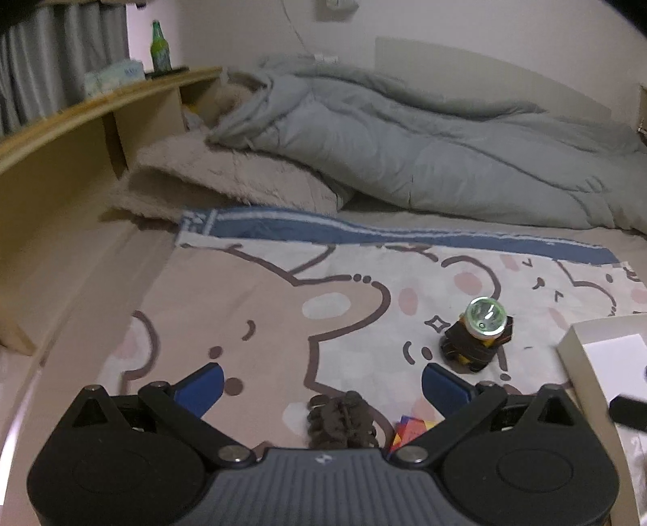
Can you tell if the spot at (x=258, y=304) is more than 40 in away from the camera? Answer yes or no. No.
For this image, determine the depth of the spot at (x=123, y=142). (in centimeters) 71.2 cm.
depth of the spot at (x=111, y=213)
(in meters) 0.585 m.
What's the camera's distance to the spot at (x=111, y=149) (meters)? 0.686 m.
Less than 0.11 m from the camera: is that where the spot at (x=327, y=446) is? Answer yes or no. No.
